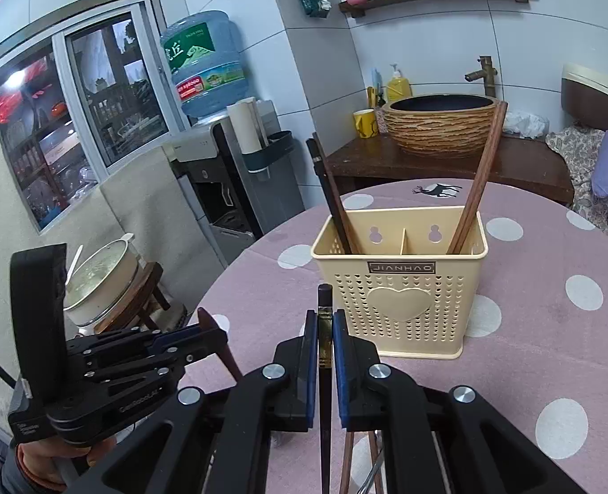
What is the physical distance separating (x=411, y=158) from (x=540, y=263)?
508 mm

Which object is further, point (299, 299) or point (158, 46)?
point (158, 46)

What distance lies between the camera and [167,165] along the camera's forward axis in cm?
97.1

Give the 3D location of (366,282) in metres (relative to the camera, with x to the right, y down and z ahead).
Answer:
(0.052, 0.029, 0.221)

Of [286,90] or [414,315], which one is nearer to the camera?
[414,315]

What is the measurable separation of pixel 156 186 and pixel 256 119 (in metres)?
0.508

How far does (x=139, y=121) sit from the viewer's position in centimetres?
90.2

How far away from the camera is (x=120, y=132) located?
2.821 feet

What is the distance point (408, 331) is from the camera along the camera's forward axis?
0.248 m

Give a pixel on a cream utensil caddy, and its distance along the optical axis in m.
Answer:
(398, 300), 0.219 m

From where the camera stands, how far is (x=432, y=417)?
5.9cm

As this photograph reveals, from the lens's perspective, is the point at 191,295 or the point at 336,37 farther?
the point at 191,295

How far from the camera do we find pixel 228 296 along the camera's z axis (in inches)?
18.25

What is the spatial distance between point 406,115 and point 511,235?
42.5 centimetres

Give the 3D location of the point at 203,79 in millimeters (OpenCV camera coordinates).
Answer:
(-335, -536, 724)

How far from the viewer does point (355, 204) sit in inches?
23.23

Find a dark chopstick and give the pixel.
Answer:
(324,406)

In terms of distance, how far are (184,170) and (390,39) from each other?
3.232 feet

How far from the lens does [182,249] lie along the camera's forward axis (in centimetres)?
109.0
